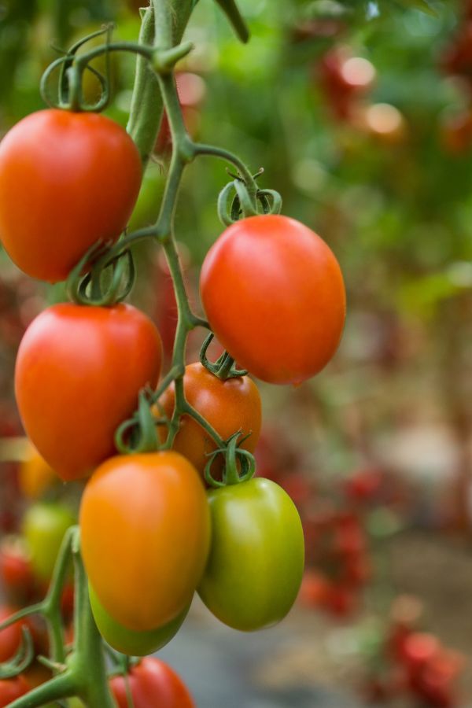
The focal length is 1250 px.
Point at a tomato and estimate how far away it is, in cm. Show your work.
Pixel: (82, 381)
Opposite edges: (49, 462), (116, 305)
Size in pixels = sqrt((116 - 49)**2 + (462 - 305)**2) = 171 px
Real size ~ 6.3 cm
Distance = focal length * real size / size in pixels = 1250 * 6.3 / 171 = 46.1 cm
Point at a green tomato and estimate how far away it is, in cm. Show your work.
Pixel: (253, 555)
Opposite edges: (248, 631), (258, 478)
Size in pixels = sqrt((258 - 248)**2 + (631 - 478)**2) = 153 px
Real size ~ 5.9 cm
Distance = focal length * real size / size in pixels = 1250 * 5.9 / 153 = 48.2 cm
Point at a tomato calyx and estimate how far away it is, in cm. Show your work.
Pixel: (100, 278)
Opposite edges: (68, 295), (133, 260)
Size in pixels = sqrt((133 - 68)**2 + (295 - 260)**2) = 74 px
Real size ~ 2.8 cm
Distance = focal length * real size / size in pixels = 1250 * 2.8 / 74 = 47.3 cm
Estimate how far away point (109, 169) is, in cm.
46.9
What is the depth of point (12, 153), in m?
0.471
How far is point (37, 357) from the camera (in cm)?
46.4
